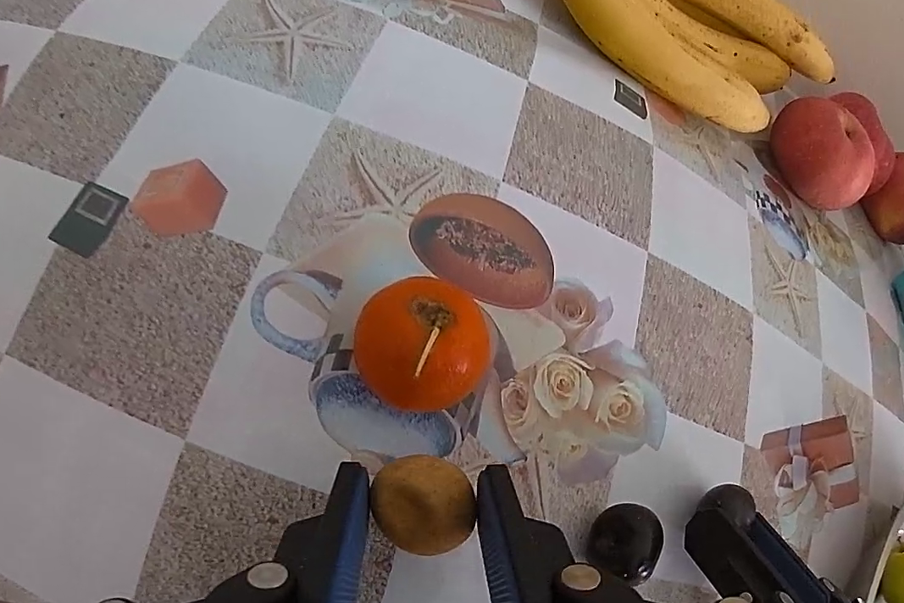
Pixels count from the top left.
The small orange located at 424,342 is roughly 4 centimetres across.
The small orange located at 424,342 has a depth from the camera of 13 centimetres.
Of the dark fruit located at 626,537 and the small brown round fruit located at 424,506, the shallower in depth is the small brown round fruit.
